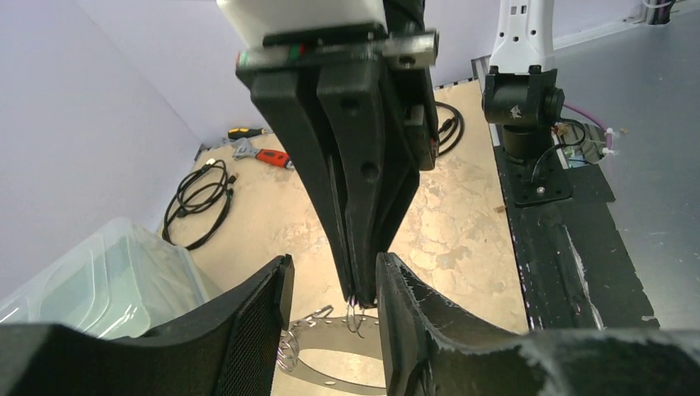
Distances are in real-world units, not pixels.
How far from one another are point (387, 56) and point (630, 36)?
70.0cm

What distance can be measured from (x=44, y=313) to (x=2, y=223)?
1.078ft

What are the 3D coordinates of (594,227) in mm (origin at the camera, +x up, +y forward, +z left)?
(-31, 416, -284)

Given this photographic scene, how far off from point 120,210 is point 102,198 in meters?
0.042

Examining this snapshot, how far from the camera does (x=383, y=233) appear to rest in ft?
0.599

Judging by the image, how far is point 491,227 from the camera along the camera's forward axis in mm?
475

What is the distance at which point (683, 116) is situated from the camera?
1.525 ft

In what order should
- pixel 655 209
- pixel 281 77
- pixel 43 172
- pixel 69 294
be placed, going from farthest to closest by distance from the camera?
pixel 43 172 → pixel 655 209 → pixel 69 294 → pixel 281 77

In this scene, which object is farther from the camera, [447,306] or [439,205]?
[439,205]

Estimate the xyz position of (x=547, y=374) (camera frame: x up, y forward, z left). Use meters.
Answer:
(-0.016, 0.031, -0.017)

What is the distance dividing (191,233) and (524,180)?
622mm

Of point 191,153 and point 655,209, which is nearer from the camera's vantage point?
point 655,209

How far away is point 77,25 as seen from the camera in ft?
2.348

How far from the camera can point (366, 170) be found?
0.489ft

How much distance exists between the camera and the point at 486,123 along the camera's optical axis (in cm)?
60.6

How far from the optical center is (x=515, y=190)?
48.7 cm

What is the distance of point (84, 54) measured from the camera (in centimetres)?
71.8
